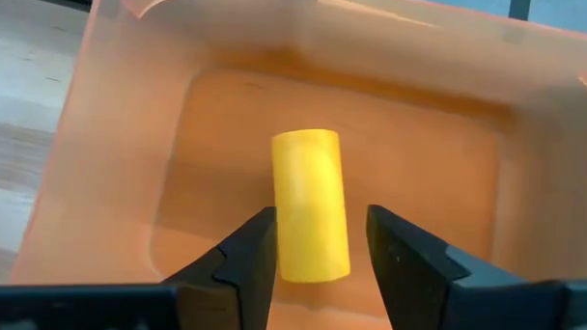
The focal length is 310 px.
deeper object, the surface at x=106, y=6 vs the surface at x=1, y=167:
The surface at x=1, y=167
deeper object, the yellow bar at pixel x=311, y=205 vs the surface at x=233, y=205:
The surface at x=233, y=205
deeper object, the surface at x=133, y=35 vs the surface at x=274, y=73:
The surface at x=274, y=73
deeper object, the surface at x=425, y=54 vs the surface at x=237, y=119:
The surface at x=237, y=119
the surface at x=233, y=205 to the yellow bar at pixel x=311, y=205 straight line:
5.8 centimetres
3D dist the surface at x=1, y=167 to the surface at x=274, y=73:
14.3 centimetres
